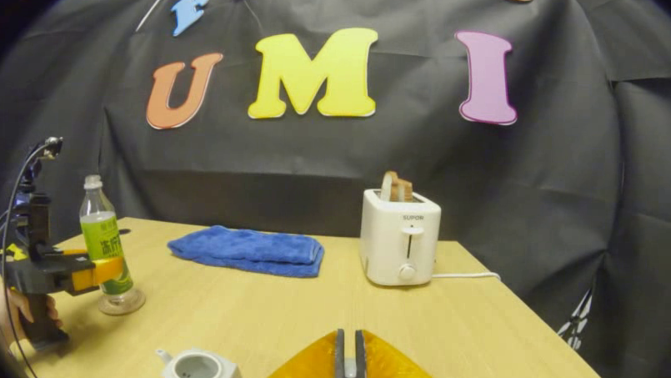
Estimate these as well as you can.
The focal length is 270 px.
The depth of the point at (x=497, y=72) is 21 inches.
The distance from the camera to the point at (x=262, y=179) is 27 inches.
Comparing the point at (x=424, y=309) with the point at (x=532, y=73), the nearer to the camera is the point at (x=424, y=309).
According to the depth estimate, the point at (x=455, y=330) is 12 inches from the camera.
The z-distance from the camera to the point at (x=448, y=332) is 12 inches.
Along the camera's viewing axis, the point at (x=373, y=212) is 18 inches out.
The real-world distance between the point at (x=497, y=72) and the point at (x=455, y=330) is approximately 26 inches.
